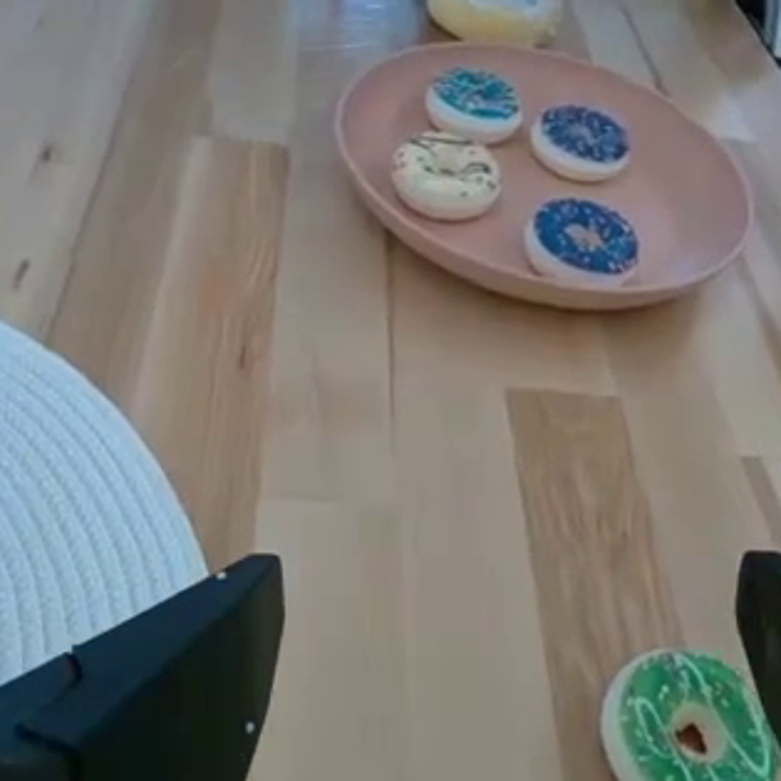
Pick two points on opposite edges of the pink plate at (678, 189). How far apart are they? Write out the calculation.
Actual size: about 18.8 cm
Opposite edges: (337, 109), (742, 244)
Apparent size = sqrt((742 - 337)^2 + (244 - 109)^2) = 427 px
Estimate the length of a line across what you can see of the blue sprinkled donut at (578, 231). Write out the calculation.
Actual size: about 4.9 cm
Opposite edges: (526, 240), (638, 240)
Apparent size = 638 - 526 = 112 px
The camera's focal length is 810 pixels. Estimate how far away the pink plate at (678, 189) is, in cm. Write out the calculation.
Depth = focal length * actual size / apparent size = 810 * 18.8 / 427 = 35.7 cm
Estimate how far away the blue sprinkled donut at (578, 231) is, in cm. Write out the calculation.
Depth = focal length * actual size / apparent size = 810 * 4.9 / 112 = 35.4 cm
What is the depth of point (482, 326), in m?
0.321
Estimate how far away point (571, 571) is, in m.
0.255
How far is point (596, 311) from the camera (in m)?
0.340
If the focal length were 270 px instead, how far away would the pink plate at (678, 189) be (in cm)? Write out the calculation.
Depth = focal length * actual size / apparent size = 270 * 18.8 / 427 = 11.9 cm
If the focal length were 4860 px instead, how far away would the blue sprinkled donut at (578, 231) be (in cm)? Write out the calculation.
Depth = focal length * actual size / apparent size = 4860 * 4.9 / 112 = 212.6 cm
